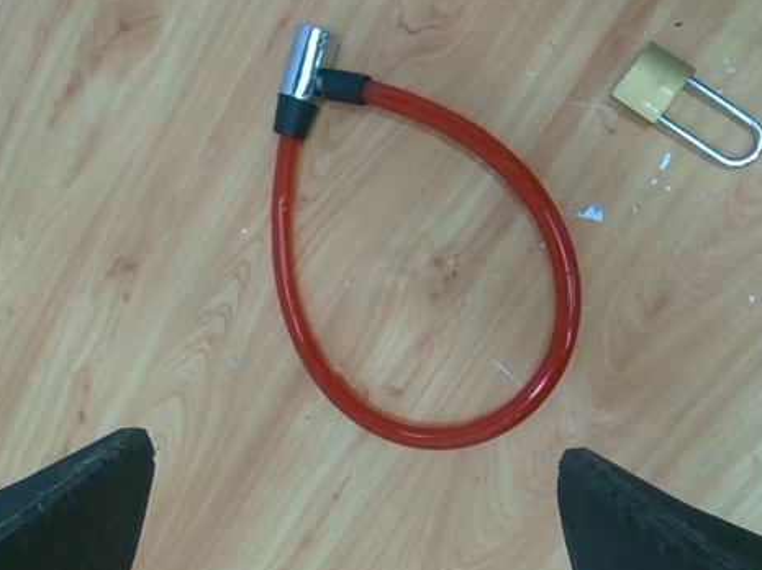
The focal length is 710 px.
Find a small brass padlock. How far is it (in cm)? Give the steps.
Location: (657, 76)
Opposite edges: (631, 67), (761, 154)
Span in the image = sqrt((761 - 631)^2 + (154 - 67)^2) = 156 px
Real span: about 7.3 cm
Distance from the camera = focal length * real span / span in the image = 710 * 7.3 / 156 = 33.2 cm
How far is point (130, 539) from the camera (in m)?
0.14
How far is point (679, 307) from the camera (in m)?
0.35
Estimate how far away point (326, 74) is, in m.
0.40
